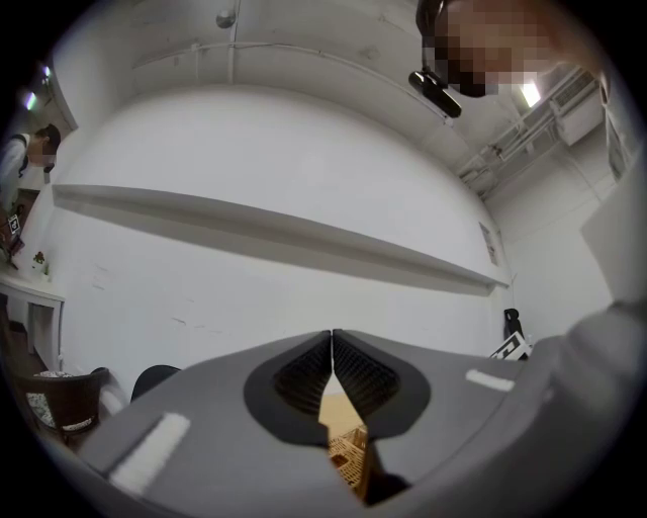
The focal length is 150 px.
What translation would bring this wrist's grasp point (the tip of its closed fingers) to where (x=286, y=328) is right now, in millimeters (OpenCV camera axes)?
(-173, 244, 486)

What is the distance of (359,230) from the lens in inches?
26.47

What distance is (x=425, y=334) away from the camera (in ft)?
2.67

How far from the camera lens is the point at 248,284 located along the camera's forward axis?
1.983 feet

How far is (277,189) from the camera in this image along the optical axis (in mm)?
610

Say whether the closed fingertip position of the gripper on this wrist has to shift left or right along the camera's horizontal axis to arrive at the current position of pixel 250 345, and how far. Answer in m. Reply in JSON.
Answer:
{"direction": "left", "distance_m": 0.312}

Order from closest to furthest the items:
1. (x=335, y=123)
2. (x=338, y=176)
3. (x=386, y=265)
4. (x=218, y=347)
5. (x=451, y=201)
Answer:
1. (x=218, y=347)
2. (x=338, y=176)
3. (x=386, y=265)
4. (x=335, y=123)
5. (x=451, y=201)

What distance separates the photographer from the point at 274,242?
704 mm

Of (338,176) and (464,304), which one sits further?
(464,304)

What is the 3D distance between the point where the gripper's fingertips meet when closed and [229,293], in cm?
62.1

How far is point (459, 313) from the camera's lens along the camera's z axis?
0.99 metres

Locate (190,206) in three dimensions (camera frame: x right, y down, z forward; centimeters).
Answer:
(-63.5, -24.0, 55.4)

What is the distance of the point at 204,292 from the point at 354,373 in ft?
2.28

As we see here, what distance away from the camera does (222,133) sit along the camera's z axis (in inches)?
24.89

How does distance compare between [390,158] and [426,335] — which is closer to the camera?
[426,335]

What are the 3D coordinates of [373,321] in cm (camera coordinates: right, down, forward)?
(24.7, 32.7, 73.2)

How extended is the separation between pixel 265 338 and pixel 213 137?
3.567 feet

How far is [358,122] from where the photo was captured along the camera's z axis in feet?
3.77

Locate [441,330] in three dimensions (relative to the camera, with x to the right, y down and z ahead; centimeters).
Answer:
(82.4, 51.8, 87.0)

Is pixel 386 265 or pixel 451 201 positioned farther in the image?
pixel 451 201

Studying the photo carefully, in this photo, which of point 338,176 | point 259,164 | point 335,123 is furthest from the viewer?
point 335,123

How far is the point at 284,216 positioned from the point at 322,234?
20.0 cm

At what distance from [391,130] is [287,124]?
4.358 ft

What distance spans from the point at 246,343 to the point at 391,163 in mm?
1460

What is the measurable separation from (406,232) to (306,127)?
0.96m

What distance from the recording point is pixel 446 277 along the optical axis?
105.2 cm

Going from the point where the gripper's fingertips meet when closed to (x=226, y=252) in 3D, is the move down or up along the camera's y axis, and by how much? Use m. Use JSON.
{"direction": "up", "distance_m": 0.079}
